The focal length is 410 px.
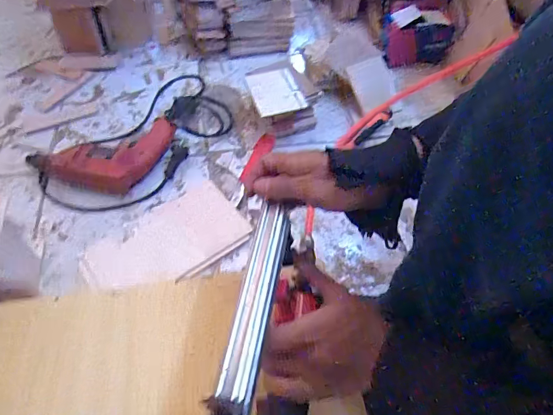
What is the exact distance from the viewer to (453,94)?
0.858 m

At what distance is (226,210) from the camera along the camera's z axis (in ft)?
2.274

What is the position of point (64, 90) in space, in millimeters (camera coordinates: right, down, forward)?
(-477, -264, 876)

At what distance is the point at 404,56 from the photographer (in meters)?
0.901

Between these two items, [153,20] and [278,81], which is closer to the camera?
[278,81]

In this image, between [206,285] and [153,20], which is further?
[153,20]

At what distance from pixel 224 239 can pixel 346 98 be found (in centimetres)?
43.4

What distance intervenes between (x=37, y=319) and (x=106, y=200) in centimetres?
28.8

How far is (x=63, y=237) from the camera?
2.143ft

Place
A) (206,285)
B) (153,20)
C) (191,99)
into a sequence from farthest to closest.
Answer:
(153,20) > (191,99) > (206,285)

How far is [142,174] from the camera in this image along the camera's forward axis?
71.2 cm

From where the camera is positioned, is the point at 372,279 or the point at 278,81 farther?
the point at 278,81

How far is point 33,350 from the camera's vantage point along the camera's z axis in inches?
16.78

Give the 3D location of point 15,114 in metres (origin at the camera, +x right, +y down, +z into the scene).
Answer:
(-0.537, -0.192, 0.796)

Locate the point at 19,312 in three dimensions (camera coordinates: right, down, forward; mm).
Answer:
(-289, 118, 440)

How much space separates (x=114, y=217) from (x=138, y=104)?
28.6 centimetres

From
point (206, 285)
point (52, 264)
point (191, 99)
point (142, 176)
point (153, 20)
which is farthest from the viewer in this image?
point (153, 20)

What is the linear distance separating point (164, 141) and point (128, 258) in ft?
0.786

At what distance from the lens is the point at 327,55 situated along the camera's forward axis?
33.77 inches

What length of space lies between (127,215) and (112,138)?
186 mm

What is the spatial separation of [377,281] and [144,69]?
2.211ft

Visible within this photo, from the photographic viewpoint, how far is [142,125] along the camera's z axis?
0.785m

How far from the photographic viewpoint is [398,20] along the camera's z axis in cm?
91.9
